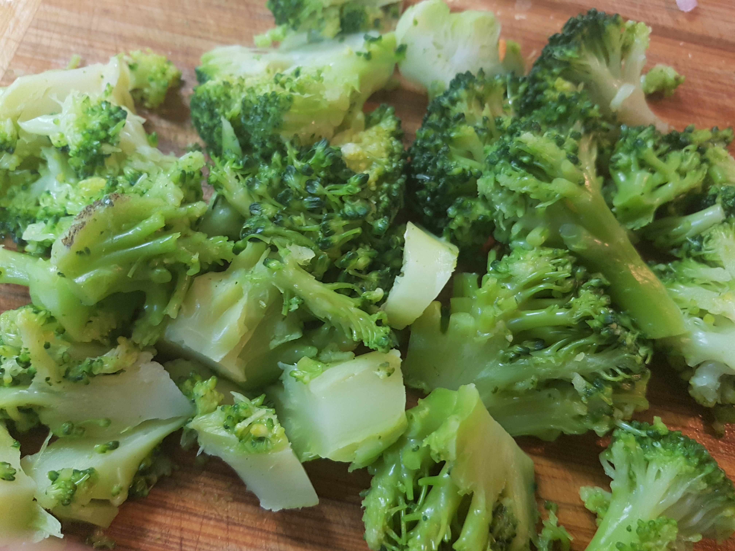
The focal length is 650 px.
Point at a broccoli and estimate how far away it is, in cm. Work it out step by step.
Position in the image: (535, 347)
Endpoints: (416, 320), (647, 373)
Size in pixels = √((647 - 416)² + (373 - 320)²) = 237 px
True size ≈ 4.9 cm
Distance from the camera = focal length · true size / size in pixels = 650 · 4.9 / 237 = 13.4 cm
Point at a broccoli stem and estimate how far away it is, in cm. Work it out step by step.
Position in the image: (627, 278)
Endpoints: (578, 225), (678, 333)
Size in pixels = √((678 - 578)² + (333 - 225)²) = 147 px
True size ≈ 3.1 cm
Distance from the camera = focal length · true size / size in pixels = 650 · 3.1 / 147 = 13.7 cm
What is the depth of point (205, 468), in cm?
13.6
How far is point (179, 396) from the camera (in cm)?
13.2
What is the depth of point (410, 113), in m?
0.174
